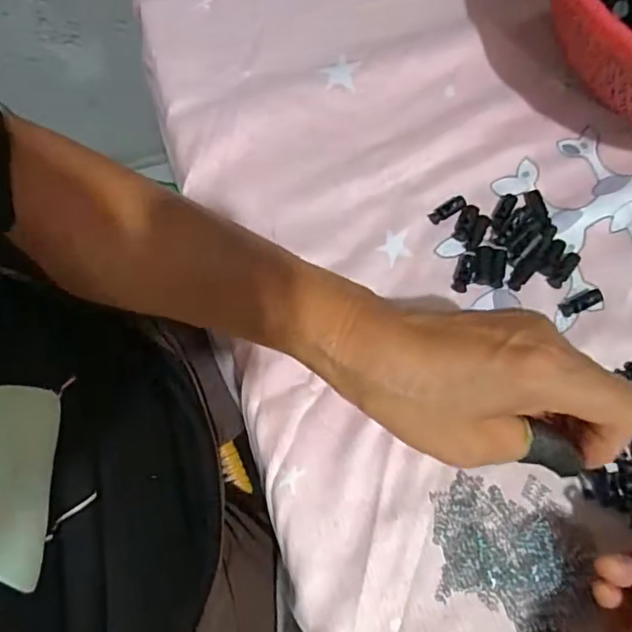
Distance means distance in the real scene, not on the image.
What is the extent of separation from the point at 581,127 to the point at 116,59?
64.9cm

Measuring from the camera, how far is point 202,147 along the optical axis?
38.5 centimetres

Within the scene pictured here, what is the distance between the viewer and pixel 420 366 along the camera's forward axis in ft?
0.77

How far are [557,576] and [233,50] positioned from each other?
408 millimetres

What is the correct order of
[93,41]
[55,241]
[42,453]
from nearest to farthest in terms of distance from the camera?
1. [42,453]
2. [55,241]
3. [93,41]

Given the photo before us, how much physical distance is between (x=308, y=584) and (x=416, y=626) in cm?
5.9

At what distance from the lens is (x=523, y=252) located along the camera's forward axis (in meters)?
0.35

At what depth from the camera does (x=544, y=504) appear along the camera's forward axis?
11.86 inches

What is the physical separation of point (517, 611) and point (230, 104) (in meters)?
0.37

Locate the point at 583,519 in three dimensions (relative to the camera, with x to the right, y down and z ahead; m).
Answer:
(0.145, 0.110, 0.298)

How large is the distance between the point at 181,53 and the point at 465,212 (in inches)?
9.71

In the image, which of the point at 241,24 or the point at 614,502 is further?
the point at 241,24

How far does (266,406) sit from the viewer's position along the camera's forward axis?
32.7 cm

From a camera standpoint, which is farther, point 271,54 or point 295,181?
point 271,54

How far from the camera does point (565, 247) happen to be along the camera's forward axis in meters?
0.35

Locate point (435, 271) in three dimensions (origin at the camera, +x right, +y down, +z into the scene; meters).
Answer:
(0.076, -0.028, 0.353)

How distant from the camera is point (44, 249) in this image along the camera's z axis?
286 mm

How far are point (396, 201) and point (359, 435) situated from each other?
15.6 cm

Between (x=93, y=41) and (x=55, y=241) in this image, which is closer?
(x=55, y=241)

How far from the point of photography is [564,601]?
0.927 feet

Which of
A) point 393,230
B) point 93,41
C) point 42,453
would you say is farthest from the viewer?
point 93,41

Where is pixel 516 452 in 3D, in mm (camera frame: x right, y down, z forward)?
(89, 61, 245)

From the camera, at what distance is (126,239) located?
10.83 inches
